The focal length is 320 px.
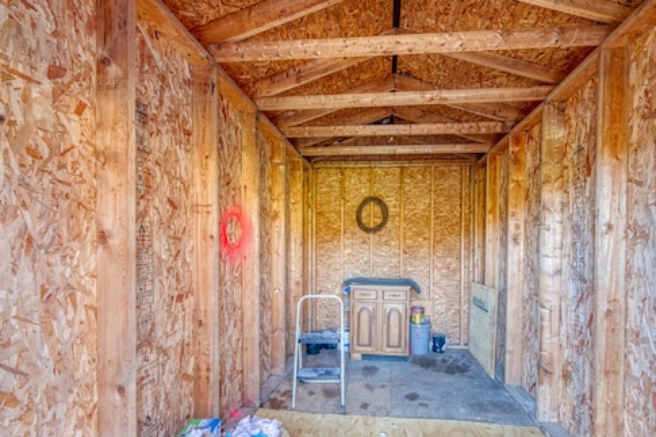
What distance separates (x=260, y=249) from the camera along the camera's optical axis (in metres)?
3.34

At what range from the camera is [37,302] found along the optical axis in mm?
1263

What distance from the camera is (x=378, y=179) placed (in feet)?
16.4

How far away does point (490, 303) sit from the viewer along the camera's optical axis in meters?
3.58

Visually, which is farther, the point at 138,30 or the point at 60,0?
the point at 138,30

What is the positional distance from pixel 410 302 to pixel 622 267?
270cm

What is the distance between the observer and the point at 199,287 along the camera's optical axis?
224cm

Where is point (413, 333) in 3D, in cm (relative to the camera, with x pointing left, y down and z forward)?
(-122, 163, 421)

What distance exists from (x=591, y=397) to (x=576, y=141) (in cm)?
186

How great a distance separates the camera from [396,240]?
15.9 ft

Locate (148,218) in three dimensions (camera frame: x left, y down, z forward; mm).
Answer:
(927, 15, 1830)

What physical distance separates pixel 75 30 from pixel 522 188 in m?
3.53

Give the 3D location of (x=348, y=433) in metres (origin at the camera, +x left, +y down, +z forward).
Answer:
(-0.18, 1.72, 2.39)

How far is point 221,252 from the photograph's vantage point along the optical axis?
8.42ft

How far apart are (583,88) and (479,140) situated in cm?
162

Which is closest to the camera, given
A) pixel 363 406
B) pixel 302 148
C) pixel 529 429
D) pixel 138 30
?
pixel 138 30

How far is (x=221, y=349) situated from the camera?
8.25ft

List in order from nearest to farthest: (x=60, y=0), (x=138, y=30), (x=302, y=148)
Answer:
(x=60, y=0)
(x=138, y=30)
(x=302, y=148)

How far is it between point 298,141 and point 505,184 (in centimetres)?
265

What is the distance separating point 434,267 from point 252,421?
340cm

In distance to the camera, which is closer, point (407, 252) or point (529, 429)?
point (529, 429)

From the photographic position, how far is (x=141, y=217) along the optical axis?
1775mm

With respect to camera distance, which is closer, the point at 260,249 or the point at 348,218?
the point at 260,249
